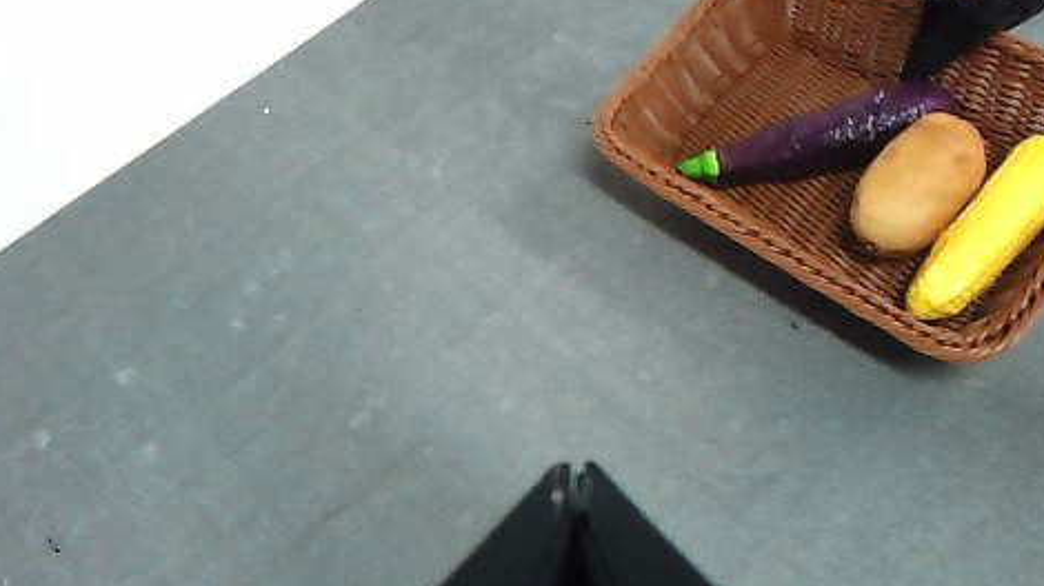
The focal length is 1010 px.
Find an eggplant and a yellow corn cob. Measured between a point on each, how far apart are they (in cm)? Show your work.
Eggplant: pixel (836, 136), depth ≈ 62.5 cm
Yellow corn cob: pixel (1034, 185), depth ≈ 56.3 cm
Difference in the image plane ≈ 10.0 cm
Depth difference = 62.5 - 56.3 = 6.2 cm
Distance = √(difference in the image plane² + depth difference²) = √(10.0² + 6.2²) = 11.8 cm
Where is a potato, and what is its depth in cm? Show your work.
Position in the image: (920, 180)
Edges: (866, 244), (970, 123)
Span in pixels = √((970 - 866)² + (244 - 123)²) = 160 px
Real span ≈ 9.6 cm
Distance = focal length × real span / span in pixels = 1010 × 9.6 / 160 = 60.6 cm
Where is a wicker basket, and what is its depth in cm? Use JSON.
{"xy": [791, 34], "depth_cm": 73.0}
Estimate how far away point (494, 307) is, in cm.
67.6
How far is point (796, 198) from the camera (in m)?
0.65
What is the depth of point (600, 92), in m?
0.78
